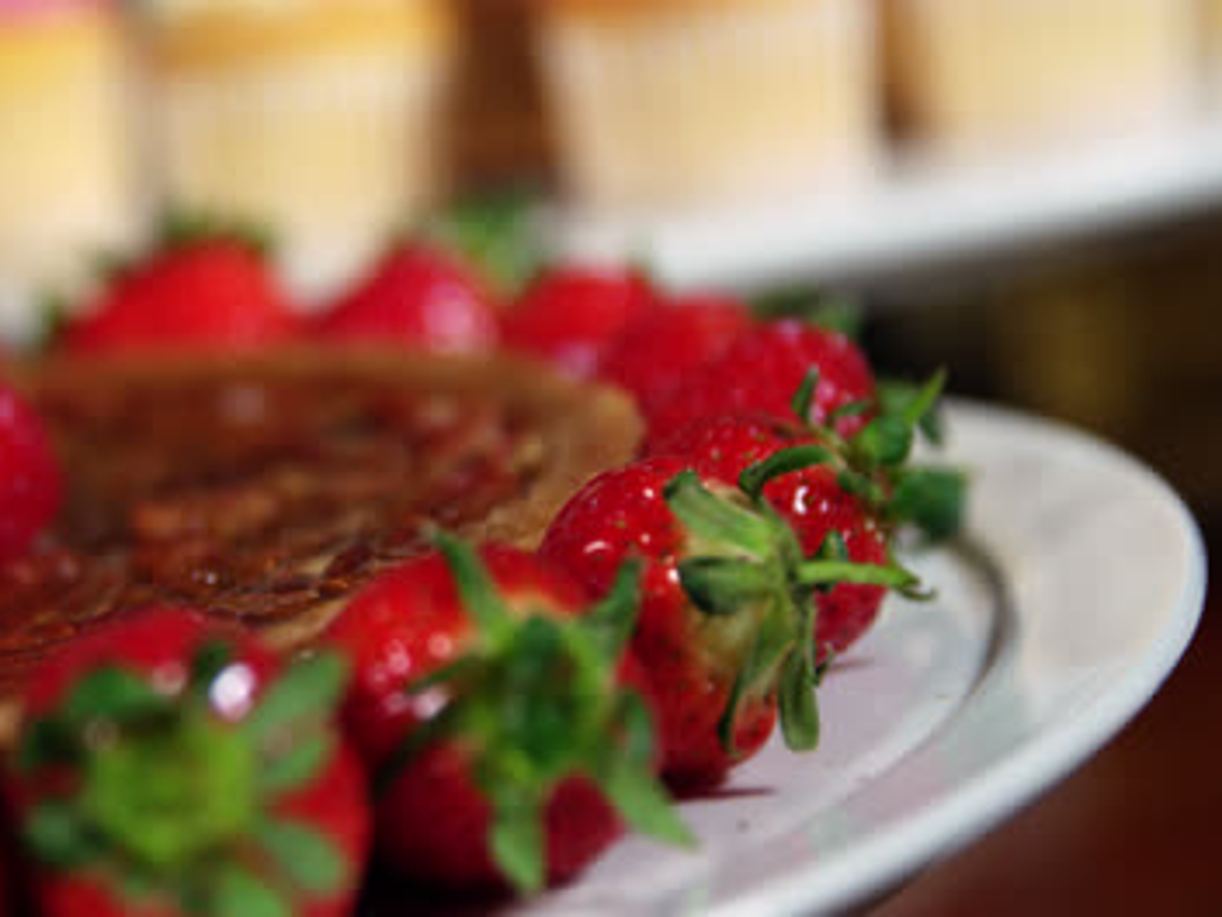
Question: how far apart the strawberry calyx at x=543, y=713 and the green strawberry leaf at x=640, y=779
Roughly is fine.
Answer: 1 cm.

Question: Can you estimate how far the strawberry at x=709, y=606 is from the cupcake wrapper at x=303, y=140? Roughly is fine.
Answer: 39 cm.

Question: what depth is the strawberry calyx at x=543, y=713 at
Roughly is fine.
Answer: 25 cm.

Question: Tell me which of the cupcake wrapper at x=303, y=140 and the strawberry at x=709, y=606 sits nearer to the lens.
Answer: The strawberry.

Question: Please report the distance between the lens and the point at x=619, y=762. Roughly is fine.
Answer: 25 cm.

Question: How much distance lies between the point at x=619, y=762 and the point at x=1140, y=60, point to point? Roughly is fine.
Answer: 39 cm.

